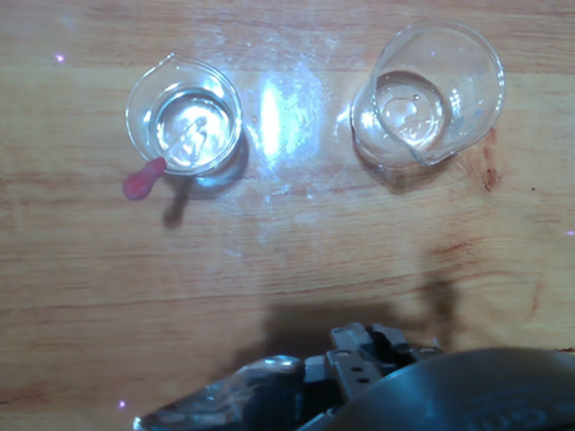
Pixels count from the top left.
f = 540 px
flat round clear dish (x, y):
can't see any flat round clear dish
dropper (x, y):
<147, 176>
